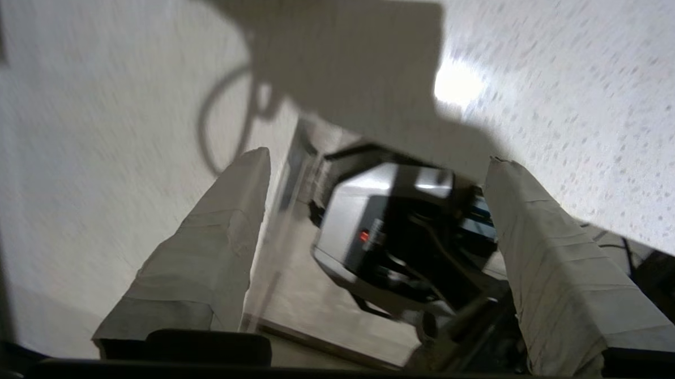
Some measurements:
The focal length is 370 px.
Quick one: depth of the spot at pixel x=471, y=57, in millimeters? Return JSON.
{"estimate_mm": 234}
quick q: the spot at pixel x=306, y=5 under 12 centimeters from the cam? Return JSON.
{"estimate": false}
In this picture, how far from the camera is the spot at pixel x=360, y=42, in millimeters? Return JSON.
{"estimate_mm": 238}
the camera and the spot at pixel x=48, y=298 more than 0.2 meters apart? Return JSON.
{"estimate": true}
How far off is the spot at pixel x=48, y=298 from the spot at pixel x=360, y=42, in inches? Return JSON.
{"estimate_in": 15.2}
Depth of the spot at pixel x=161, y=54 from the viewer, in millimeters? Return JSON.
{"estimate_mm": 252}
